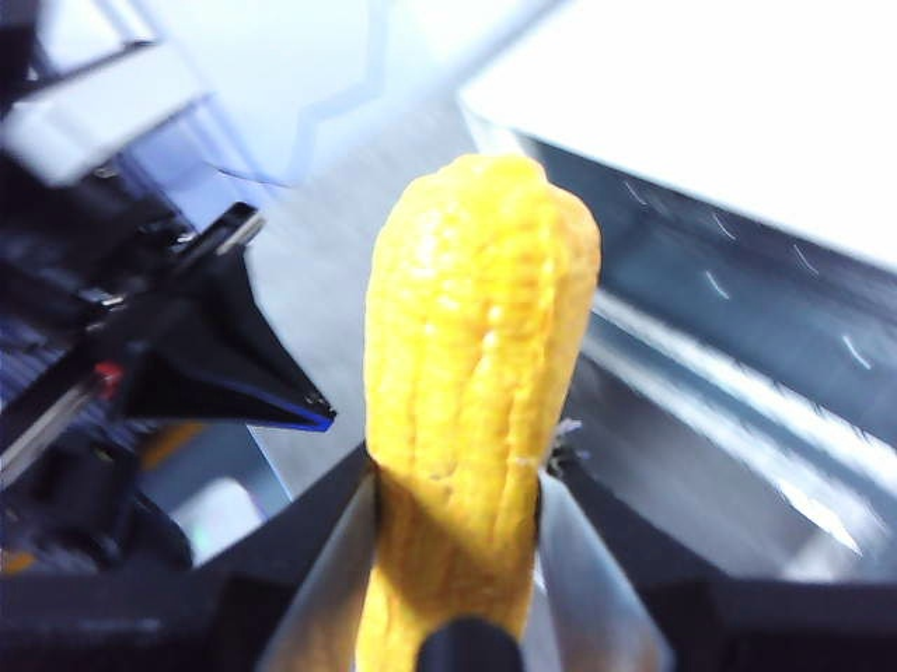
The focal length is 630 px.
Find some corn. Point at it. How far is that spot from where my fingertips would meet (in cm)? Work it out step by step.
Where the fingertips would meet: at (459, 455), depth ≈ 13.4 cm
Corn: at (474, 378), depth ≈ 10.0 cm
Ahead = object depth - fingertip depth = 10.0 - 13.4 = -3.4 cm
Right of the fingertips ≈ 0.2 cm
Down from the fingertips ≈ -1.9 cm
Distance = sqrt(ahead^2 + right^2 + down^2) = sqrt((-3.4)^2 + 0.2^2 + (-1.9)^2) = 3.9 cm
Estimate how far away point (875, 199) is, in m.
0.233
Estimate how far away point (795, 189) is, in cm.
24.8
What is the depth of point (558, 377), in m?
0.104
